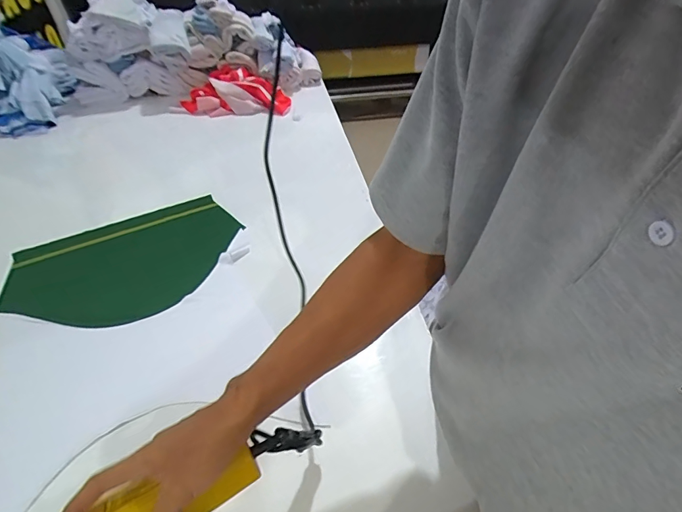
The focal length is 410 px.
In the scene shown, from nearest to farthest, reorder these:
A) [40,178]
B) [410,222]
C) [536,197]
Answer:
[536,197]
[410,222]
[40,178]

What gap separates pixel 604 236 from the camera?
220mm

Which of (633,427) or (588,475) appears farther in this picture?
(588,475)

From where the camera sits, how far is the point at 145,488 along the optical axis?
371 millimetres

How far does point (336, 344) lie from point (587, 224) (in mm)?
242

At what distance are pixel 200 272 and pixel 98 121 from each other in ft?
2.137

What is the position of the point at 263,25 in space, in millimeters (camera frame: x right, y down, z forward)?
(-242, -717, 1293)

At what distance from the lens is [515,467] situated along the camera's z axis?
32.0 centimetres

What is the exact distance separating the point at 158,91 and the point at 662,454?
4.838 feet

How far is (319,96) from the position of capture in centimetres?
150.7

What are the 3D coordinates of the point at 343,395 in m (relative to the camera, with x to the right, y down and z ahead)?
(0.003, 0.185, 0.552)

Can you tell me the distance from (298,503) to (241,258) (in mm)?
430

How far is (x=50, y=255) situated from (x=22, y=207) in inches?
30.32

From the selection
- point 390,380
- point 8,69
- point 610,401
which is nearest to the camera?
point 610,401

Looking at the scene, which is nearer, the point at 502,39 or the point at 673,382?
the point at 673,382

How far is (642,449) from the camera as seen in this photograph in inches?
8.73

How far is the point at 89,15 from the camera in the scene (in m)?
1.110

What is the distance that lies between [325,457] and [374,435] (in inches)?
2.58

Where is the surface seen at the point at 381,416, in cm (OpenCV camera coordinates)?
(5.3, 20.7, 53.5)

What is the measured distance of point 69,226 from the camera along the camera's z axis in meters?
1.511

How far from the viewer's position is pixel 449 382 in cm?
39.4

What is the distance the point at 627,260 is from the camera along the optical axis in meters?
0.207

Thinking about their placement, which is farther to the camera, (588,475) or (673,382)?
(588,475)
